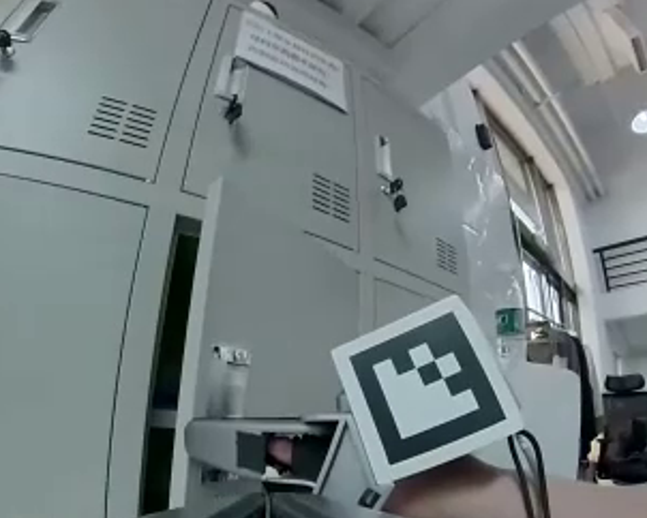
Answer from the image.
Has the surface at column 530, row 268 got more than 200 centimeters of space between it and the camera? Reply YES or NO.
YES
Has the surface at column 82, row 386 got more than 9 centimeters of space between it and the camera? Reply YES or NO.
YES
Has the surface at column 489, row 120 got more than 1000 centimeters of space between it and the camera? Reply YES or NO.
NO
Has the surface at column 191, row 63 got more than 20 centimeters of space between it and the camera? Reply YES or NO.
YES
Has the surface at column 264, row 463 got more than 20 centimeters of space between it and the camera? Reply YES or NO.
NO
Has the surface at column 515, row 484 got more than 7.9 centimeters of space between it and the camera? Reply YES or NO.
YES
